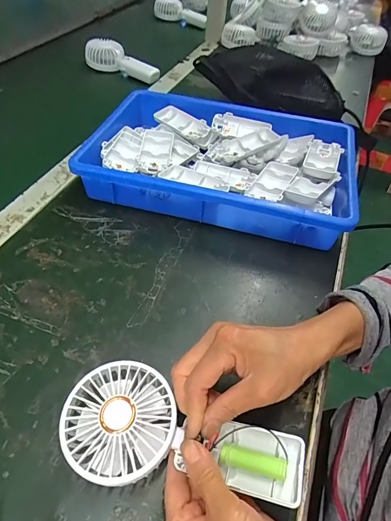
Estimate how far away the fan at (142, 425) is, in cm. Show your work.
Opposite edges: (60, 416), (304, 445)
True size ≈ 18.6 cm
Size in the image = √((304 - 60)² + (445 - 416)²) = 246 px
Focal length ≈ 350 px
Distance from the camera = focal length × true size / size in the image = 350 × 18.6 / 246 = 26.5 cm
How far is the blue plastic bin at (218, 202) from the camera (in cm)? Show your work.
Opposite edges: (70, 158), (359, 217)
True size ≈ 43.8 cm
Size in the image = √((359 - 70)² + (217 - 158)²) = 295 px
Distance from the camera = focal length × true size / size in the image = 350 × 43.8 / 295 = 52.0 cm
